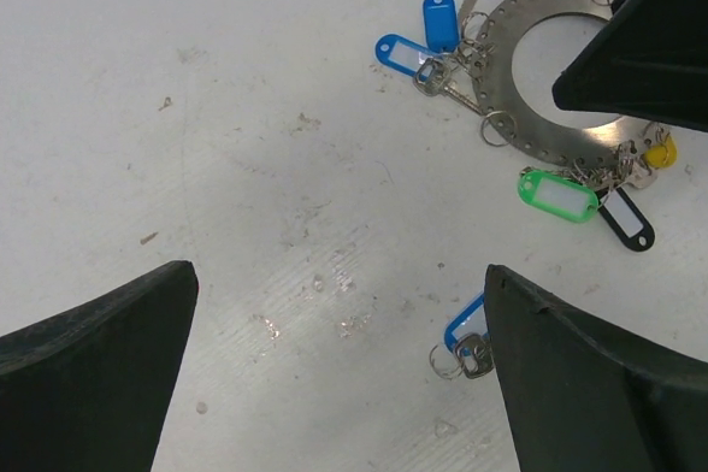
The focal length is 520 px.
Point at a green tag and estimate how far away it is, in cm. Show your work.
Pixel: (548, 193)
Edge pixels: (519, 181), (596, 210)
Span in the image = sqrt((596 - 519)^2 + (210 - 181)^2) = 82 px
True span: about 5.0 cm
Distance from the camera = focal length * true span / span in the image = 520 * 5.0 / 82 = 31.7 cm
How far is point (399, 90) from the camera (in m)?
0.349
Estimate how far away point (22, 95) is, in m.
0.356
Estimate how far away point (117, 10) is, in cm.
37.0
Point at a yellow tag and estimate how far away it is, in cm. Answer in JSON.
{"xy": [661, 154], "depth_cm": 33.0}
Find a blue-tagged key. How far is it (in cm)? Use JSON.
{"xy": [438, 4], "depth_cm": 36.0}
